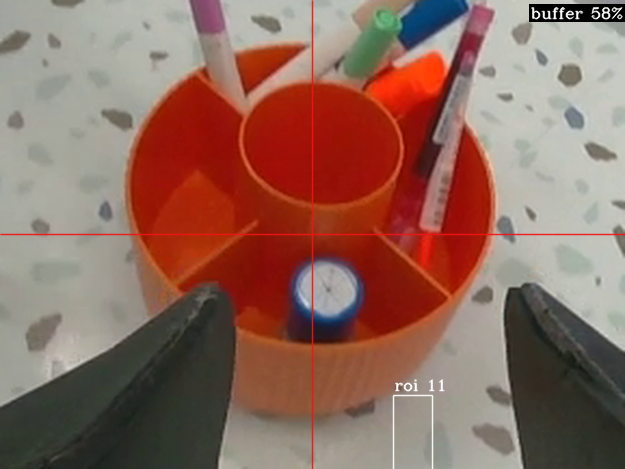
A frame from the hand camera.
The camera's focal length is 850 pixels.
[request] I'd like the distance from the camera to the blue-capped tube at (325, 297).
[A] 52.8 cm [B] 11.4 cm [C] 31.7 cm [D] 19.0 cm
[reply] [C] 31.7 cm
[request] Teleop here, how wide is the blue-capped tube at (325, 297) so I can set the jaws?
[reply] 2.7 cm
